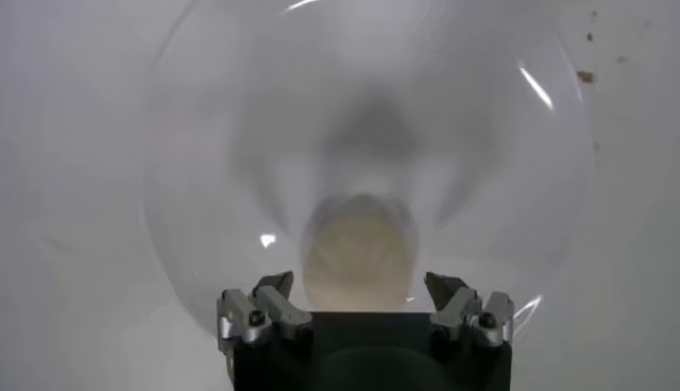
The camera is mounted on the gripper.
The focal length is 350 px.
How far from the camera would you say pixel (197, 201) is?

Roughly 10.0 in from the viewpoint.

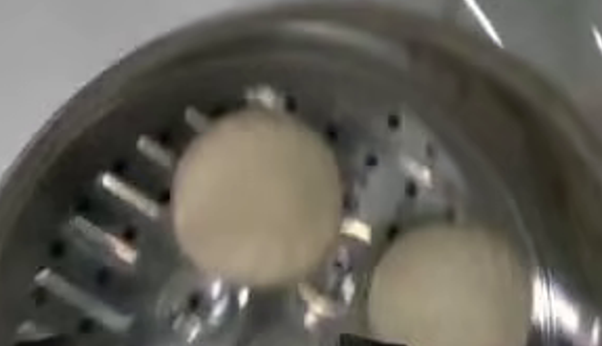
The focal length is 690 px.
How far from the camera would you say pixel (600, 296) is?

Roughly 13.5 in from the viewpoint.

